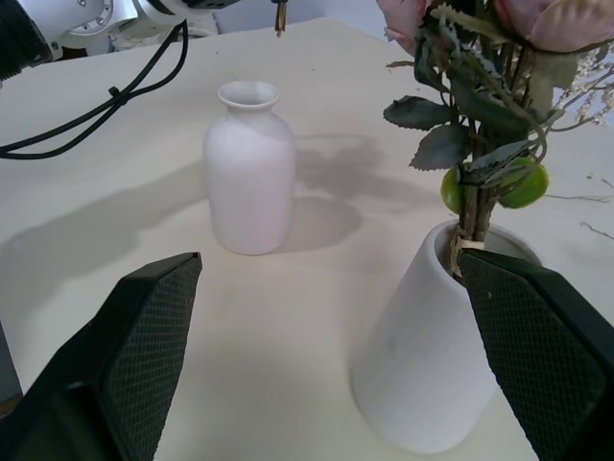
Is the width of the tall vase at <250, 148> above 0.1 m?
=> No
